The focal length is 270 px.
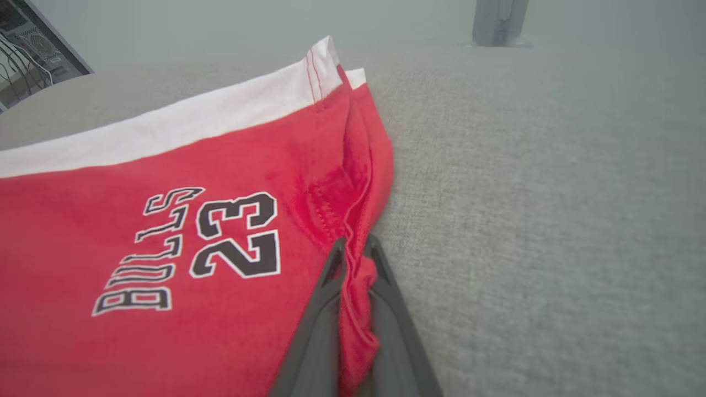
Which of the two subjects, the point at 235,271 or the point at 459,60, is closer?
the point at 235,271

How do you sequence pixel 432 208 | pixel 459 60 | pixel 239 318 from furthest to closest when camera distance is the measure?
1. pixel 459 60
2. pixel 432 208
3. pixel 239 318

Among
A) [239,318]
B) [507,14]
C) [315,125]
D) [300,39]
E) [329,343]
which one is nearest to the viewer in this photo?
[329,343]

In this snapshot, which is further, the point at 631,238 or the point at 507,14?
the point at 507,14

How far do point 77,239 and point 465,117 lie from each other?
0.187 metres

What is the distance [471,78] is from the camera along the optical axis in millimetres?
160

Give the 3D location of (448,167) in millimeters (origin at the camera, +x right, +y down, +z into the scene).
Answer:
(41, -23, 117)

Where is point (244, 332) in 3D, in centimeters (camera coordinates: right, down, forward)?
(-3.3, 3.4, 8.3)

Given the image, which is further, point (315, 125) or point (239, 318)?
point (315, 125)

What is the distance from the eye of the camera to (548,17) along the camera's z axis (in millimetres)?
384

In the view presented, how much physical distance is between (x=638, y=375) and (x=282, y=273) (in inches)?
4.09

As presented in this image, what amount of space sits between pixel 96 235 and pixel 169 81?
21.1 cm

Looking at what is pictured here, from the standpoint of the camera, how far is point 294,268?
0.094m

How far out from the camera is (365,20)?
0.455m

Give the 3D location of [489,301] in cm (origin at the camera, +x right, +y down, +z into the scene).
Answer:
(4.2, 2.5, 8.3)

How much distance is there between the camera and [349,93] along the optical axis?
13.5cm

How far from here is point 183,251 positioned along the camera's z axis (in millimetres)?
102

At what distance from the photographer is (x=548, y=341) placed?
0.242ft

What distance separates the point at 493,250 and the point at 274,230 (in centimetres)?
7.8

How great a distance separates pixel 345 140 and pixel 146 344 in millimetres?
104

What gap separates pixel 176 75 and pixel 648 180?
0.356 metres

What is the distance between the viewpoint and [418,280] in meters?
0.091

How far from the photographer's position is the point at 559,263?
86mm
